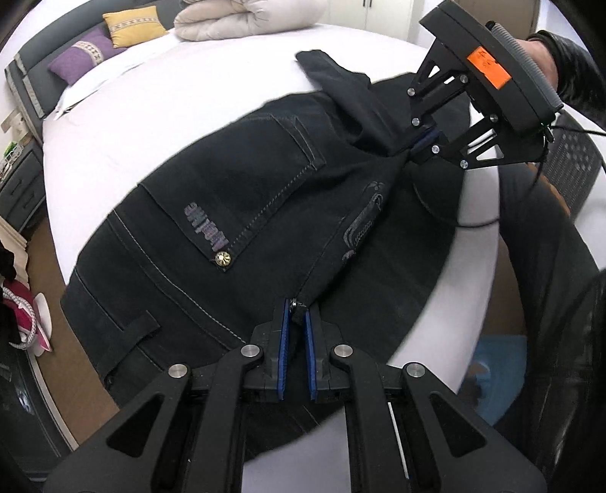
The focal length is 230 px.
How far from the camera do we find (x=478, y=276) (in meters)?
0.19

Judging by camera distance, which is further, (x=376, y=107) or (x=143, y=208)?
(x=376, y=107)

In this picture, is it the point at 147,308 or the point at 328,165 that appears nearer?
the point at 147,308

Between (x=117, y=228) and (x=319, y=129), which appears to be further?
(x=319, y=129)

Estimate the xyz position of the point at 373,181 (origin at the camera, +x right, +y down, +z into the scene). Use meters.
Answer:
(0.054, -0.050, 0.170)

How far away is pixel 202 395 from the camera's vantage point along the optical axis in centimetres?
5.8

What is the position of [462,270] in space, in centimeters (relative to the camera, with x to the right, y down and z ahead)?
(15.7, 2.3, 19.1)

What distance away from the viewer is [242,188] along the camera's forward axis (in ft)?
0.51

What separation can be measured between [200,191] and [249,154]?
4.6 cm

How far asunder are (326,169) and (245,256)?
8.7cm

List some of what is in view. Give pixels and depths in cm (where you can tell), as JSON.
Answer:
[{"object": "dark pants", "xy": [211, 197], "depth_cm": 15.0}, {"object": "white bed", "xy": [158, 113]}]

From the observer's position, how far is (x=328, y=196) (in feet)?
0.54

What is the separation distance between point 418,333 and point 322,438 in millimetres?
108

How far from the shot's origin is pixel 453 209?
19.8 cm

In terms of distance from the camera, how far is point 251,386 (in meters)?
0.06

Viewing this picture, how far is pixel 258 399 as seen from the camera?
62 millimetres

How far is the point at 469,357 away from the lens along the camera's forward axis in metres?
0.15

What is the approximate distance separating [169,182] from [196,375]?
0.448 ft
